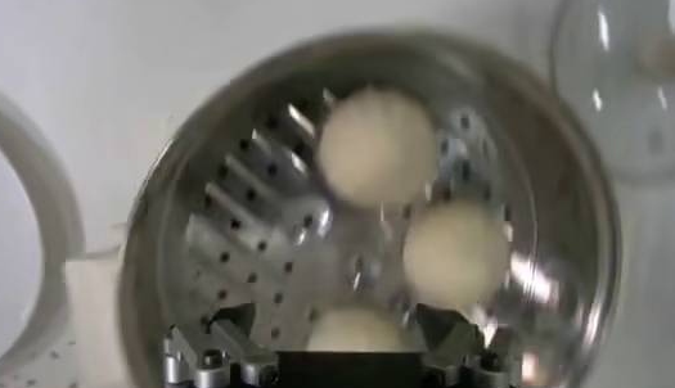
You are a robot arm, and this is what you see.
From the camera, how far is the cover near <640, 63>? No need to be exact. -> about 49 cm
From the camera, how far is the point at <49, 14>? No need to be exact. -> about 36 cm
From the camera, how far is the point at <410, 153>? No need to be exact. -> about 26 cm
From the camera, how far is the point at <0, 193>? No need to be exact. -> about 37 cm
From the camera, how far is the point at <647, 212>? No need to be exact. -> about 53 cm
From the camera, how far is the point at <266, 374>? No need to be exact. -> about 14 cm
